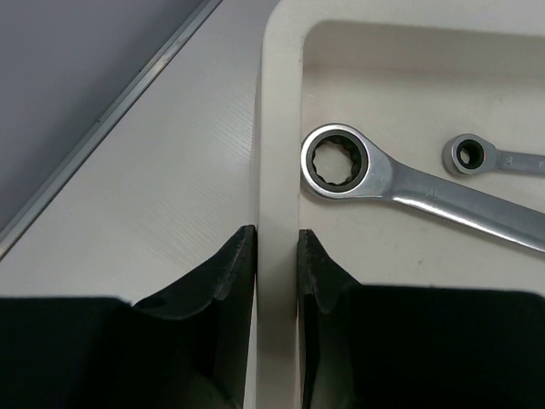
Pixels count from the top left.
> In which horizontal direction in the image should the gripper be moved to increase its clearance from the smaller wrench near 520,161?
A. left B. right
A
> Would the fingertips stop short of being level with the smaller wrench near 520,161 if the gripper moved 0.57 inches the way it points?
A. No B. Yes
B
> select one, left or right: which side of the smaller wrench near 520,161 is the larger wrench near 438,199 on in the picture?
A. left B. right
A
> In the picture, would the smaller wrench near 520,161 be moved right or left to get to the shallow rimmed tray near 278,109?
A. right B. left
B
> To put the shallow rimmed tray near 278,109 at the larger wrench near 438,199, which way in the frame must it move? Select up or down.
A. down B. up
A
